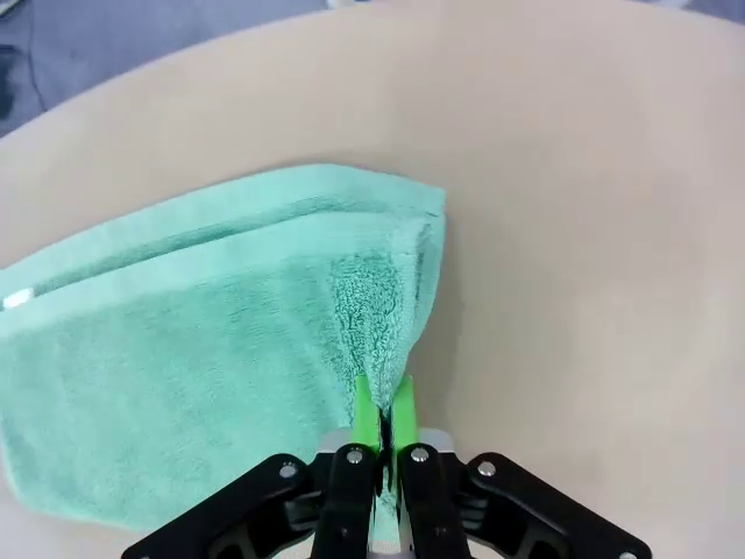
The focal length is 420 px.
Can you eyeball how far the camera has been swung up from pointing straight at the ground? 8 degrees.
